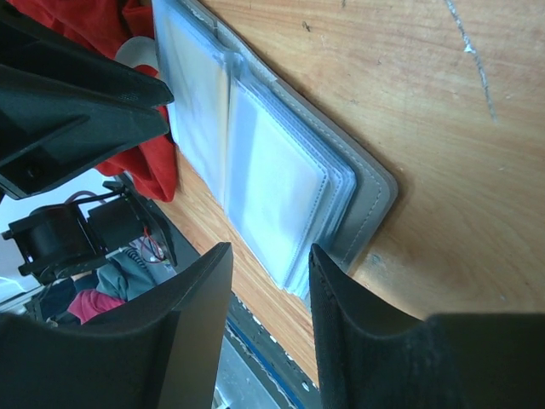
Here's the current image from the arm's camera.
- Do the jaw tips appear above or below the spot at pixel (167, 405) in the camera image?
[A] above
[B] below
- [A]
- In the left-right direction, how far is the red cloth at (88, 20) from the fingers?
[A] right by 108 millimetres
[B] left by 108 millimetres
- [B]
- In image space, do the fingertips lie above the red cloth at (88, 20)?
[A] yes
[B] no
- [B]
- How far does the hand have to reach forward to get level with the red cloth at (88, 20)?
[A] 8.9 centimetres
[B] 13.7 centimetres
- [B]
